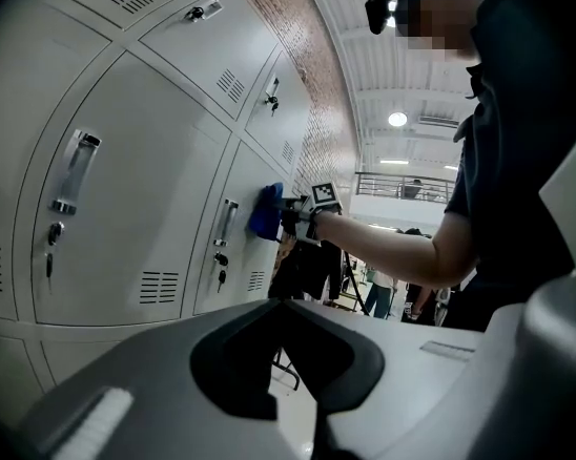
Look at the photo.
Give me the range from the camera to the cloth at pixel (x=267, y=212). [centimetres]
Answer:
43.4 cm.
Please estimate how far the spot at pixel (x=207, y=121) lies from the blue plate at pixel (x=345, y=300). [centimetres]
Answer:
I don't see any blue plate in this image.
